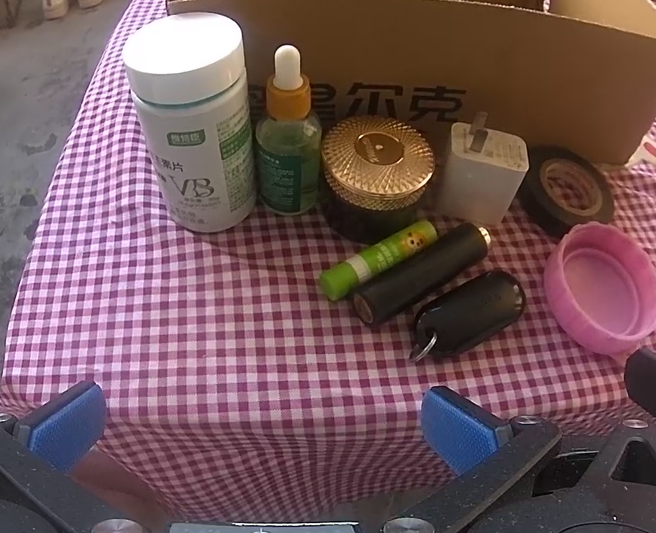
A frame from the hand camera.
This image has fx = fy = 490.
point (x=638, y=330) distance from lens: 21.8 cm
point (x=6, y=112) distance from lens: 95.2 cm
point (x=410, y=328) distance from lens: 22.7 cm
